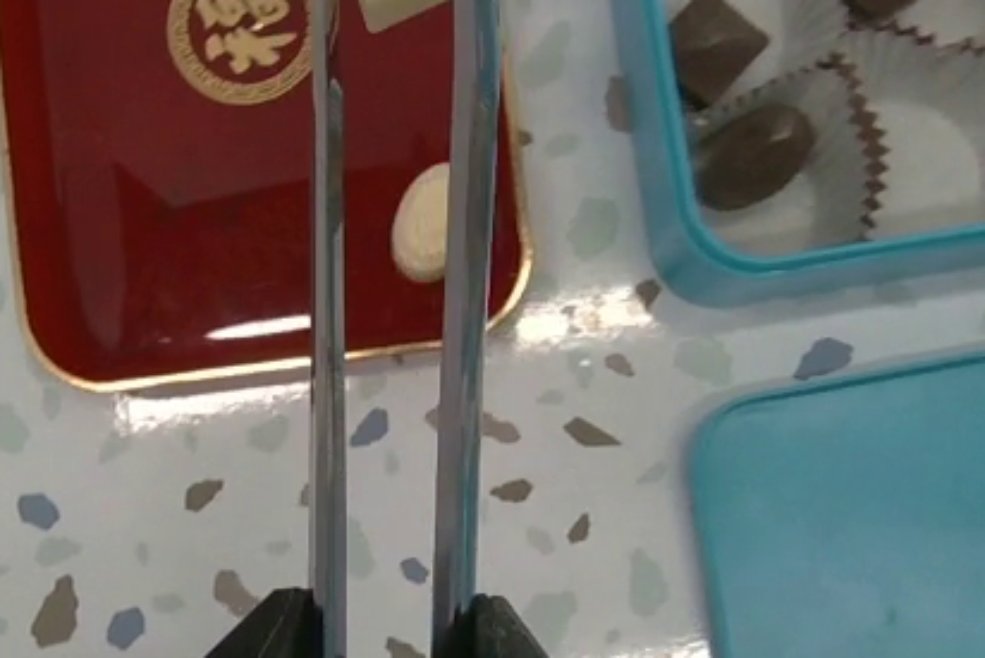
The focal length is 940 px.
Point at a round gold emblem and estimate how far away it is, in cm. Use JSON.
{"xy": [237, 22], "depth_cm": 31.4}
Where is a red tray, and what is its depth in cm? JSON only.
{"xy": [156, 116], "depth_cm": 31.7}
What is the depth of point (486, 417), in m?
0.308
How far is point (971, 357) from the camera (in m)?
0.290
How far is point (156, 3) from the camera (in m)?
0.318
